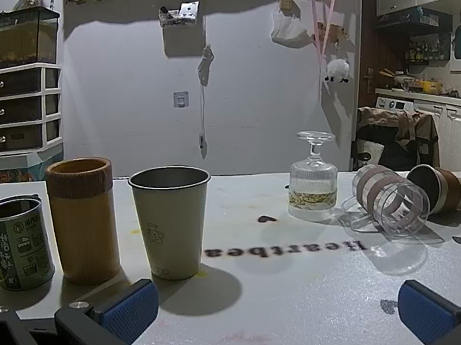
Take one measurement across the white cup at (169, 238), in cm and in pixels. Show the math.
Actual size ≈ 11.8 cm
Edges: (169, 166), (169, 279)
Apparent size = 279 − 166 = 113 px
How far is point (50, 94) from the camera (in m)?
1.023
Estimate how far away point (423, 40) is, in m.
3.108
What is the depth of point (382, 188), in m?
0.483
